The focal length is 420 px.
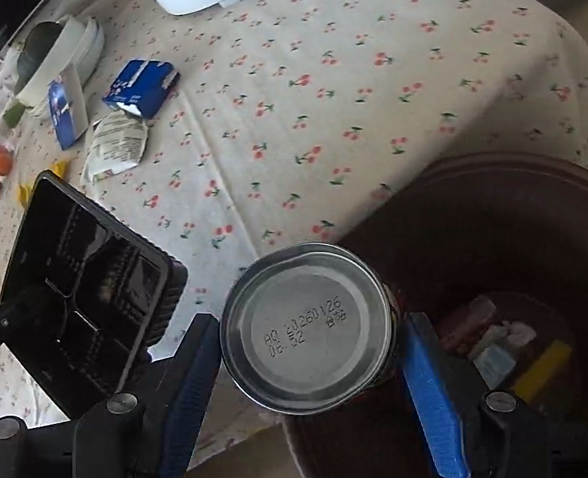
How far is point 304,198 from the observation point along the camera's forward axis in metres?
0.25

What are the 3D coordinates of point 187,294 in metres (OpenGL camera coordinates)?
(-0.070, -0.037, -0.269)

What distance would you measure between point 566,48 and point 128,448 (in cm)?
31.9

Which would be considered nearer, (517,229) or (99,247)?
(99,247)

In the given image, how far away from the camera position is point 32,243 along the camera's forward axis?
225mm

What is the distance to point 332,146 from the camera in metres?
0.26

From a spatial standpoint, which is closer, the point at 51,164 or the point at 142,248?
the point at 142,248

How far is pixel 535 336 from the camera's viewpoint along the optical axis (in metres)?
0.40

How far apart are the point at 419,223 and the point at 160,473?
0.822ft

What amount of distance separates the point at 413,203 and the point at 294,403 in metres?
0.19

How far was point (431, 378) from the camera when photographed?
0.293ft

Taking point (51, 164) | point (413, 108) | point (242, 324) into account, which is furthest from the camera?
point (51, 164)

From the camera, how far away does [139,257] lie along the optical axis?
0.20m

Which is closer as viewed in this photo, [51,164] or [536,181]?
[536,181]

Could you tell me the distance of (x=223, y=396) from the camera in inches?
12.97

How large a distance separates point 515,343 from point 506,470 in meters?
0.41

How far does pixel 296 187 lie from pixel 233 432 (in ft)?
0.98

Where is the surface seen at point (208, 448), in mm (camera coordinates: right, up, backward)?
(-99, -239, -427)

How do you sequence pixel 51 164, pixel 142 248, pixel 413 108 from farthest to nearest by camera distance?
1. pixel 51 164
2. pixel 413 108
3. pixel 142 248

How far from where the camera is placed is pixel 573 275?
29.5cm

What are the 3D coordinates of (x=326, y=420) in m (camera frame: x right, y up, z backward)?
(0.021, -0.126, -0.269)

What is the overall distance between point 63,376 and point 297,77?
269 mm

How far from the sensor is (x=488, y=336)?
1.369 ft
